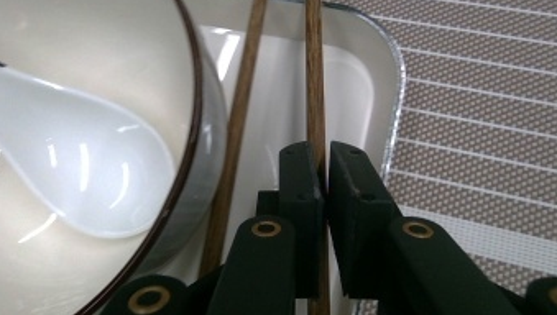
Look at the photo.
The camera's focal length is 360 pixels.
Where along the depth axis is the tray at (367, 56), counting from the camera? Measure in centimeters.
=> The camera is 13.9 cm from the tray at (367, 56).
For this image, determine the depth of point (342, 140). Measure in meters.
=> It's roughly 0.140 m from the lens.
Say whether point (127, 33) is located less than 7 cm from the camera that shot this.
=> no
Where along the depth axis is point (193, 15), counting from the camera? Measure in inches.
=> About 6.2 in from the camera.
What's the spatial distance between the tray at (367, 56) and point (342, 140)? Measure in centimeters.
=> Just about 3.5 cm.
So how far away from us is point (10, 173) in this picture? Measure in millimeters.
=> The depth is 134 mm.
